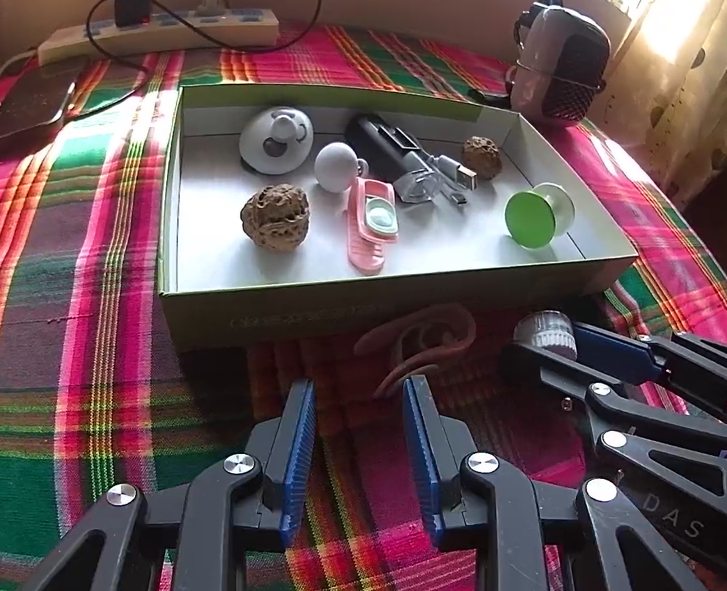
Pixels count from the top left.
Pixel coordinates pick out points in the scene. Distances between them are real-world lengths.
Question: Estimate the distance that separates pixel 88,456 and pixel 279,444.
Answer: 7.6 cm.

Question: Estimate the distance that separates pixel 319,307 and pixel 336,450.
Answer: 4.9 cm.

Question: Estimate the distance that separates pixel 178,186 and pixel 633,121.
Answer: 82.7 cm.

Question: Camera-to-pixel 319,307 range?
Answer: 13.0 cm.

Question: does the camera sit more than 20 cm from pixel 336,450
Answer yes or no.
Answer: No.

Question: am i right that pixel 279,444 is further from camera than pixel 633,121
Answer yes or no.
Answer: No.

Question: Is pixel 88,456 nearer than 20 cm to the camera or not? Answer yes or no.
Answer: Yes.

